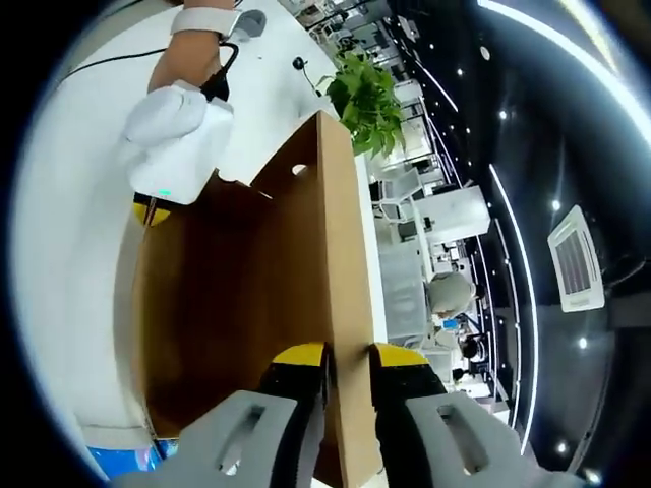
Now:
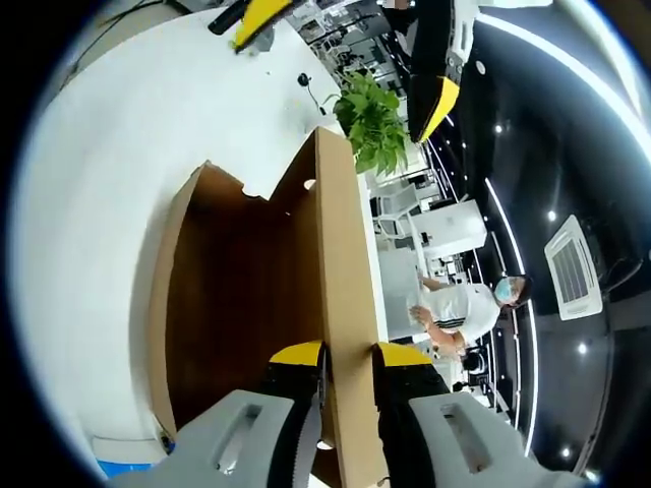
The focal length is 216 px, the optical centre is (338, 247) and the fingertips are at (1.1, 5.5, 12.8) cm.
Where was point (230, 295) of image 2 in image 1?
[211, 282]
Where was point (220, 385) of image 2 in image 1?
[204, 378]
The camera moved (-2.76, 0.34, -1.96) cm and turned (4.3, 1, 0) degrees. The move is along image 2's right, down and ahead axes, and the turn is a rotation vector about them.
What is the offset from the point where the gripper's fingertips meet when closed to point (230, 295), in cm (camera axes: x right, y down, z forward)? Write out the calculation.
In image 1: (211, 282)
Lens distortion: too large to triangulate
Depth ≈ 27.2 cm
Right of the camera ≈ -15.2 cm
Down from the camera ≈ 6.8 cm
Offset = (right, down, depth) - fingertips = (-15.2, 6.8, 27.2) - (1.1, 5.5, 12.8) = (-16.3, 1.3, 14.4) cm
If I closed now, would that point be between the fingertips? no
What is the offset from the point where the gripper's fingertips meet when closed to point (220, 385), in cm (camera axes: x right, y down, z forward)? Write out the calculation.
In image 1: (204, 378)
Lens distortion: too large to triangulate
Depth ≈ 20.9 cm
Right of the camera ≈ -15.6 cm
Down from the camera ≈ 18.3 cm
Offset = (right, down, depth) - fingertips = (-15.6, 18.3, 20.9) - (1.1, 5.5, 12.8) = (-16.7, 12.8, 8.1) cm
If I closed now, would that point be between the fingertips? no
